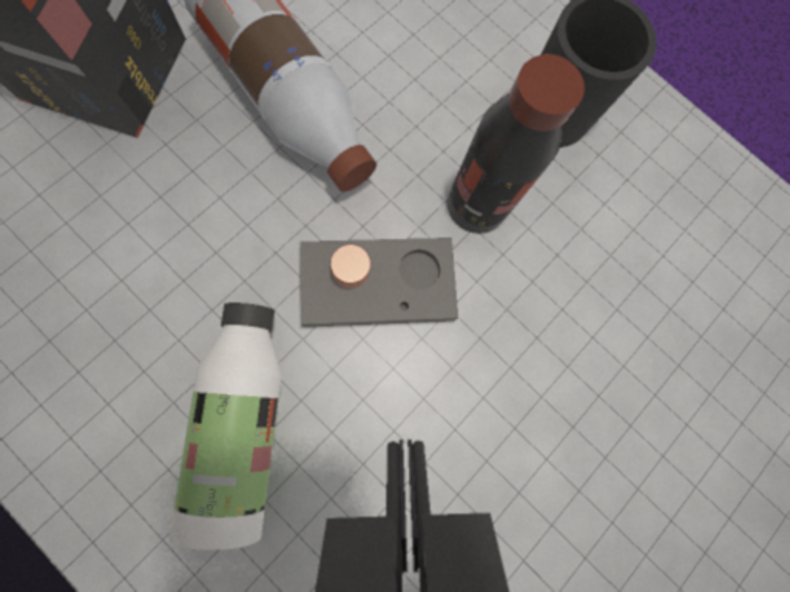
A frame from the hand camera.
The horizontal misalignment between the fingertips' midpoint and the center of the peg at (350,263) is 97 mm.
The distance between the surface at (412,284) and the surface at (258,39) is 180 mm.
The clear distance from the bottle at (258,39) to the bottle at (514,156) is 52 mm.
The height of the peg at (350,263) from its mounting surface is 18 mm.
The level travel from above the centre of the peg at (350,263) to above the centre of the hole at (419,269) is 45 mm.
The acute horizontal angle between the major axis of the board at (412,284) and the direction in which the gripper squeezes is 1°.
